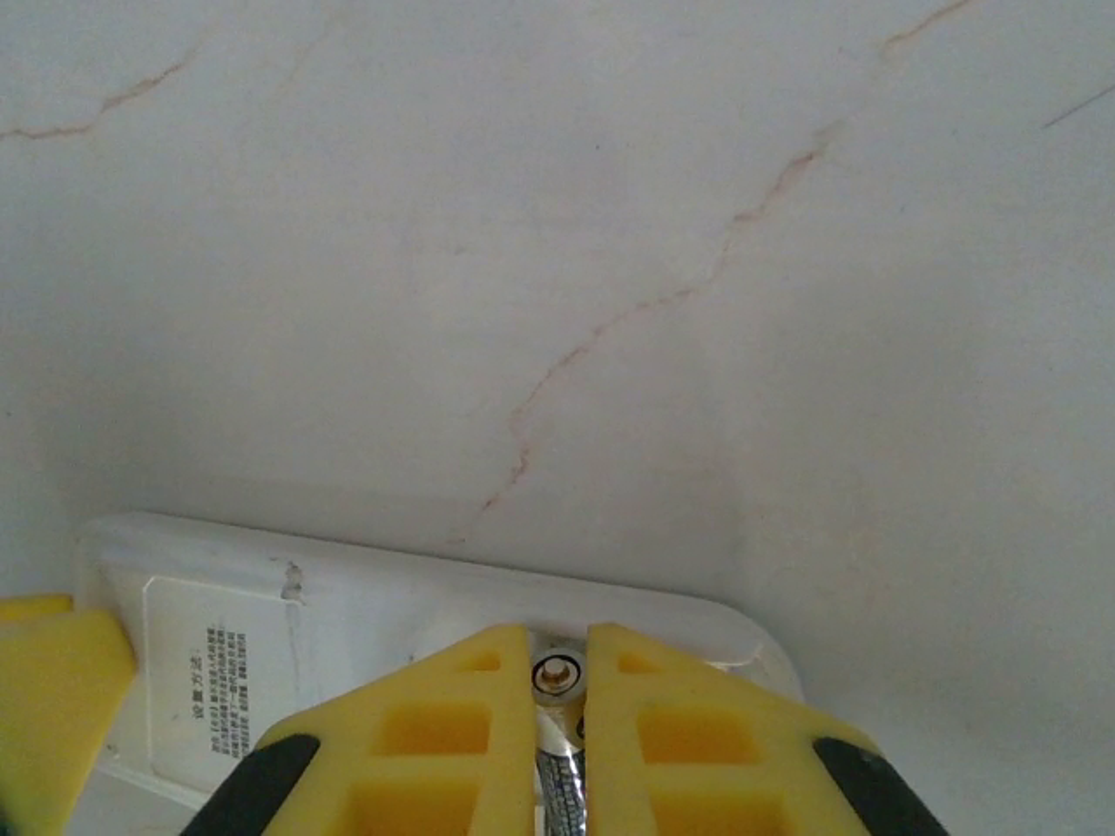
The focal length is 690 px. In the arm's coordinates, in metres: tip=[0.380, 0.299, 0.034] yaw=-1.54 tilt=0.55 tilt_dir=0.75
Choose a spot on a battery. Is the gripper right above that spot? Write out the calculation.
Battery: pixel (558, 674)
Where the gripper would land: (606, 617)
Error right in the image ≈ 0.000 m
Error up in the image ≈ 0.000 m
Image right, in the arm's axes = (cos(yaw), sin(yaw)) = (cos(-1.54), sin(-1.54)) = (0.031, -1.000)
Image up, in the arm's axes = (-sin(yaw), cos(yaw)) = (1.000, 0.031)
Move = error right × image right + error up × image up = 0.000 × (0.031, -1.000) + 0.000 × (1.000, 0.031) = (0.000, 0.000) m
Target = tip + move = (0.380, 0.299) + (0.000, 0.000) = (0.380, 0.299) m
Length of the move = √(0.000² + 0.000²) = 0.000 m
Lined up (within 0.02 m)? 0.000 < 0.02, so yes
